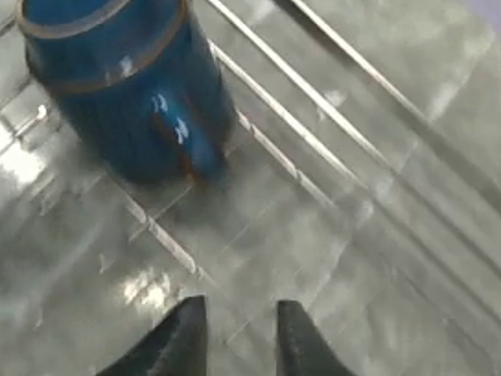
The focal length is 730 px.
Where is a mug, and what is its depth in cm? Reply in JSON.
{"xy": [115, 48], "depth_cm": 24.2}
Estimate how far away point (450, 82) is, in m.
0.362
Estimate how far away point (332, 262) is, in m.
0.341
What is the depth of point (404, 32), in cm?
36.7
